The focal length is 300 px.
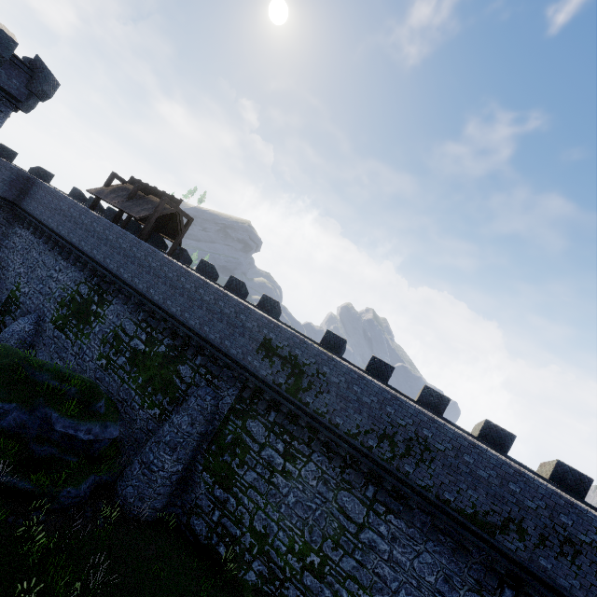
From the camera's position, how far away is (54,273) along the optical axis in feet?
68.8

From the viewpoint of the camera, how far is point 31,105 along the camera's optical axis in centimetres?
2022

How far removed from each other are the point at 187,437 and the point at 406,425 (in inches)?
383

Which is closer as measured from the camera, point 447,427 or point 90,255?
point 447,427

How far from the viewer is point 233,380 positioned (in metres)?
14.6

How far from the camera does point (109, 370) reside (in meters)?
17.3

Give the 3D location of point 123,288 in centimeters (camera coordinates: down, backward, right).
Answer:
(-61, -1859, -1089)

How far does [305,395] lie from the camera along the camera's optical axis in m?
13.0

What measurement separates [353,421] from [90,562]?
32.5ft

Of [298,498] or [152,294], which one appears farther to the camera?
[152,294]

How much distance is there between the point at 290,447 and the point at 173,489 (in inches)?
229

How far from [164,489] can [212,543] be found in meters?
3.15

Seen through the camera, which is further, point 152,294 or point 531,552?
point 152,294

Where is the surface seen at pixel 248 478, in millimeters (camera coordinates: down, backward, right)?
(8046, -13375, -2236)

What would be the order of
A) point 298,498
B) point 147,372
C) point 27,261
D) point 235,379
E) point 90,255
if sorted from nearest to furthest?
point 298,498 → point 235,379 → point 147,372 → point 90,255 → point 27,261

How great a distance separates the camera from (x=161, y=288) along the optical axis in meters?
17.0

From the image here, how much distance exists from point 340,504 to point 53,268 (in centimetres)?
2359

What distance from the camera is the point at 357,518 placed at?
11695 mm

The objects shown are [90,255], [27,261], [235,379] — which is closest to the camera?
[235,379]

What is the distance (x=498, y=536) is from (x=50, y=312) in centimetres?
2642

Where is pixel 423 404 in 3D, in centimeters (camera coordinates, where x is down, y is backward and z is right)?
(542, -1529, 643)

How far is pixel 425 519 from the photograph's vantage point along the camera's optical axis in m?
11.0

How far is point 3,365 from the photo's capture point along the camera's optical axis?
1341 cm
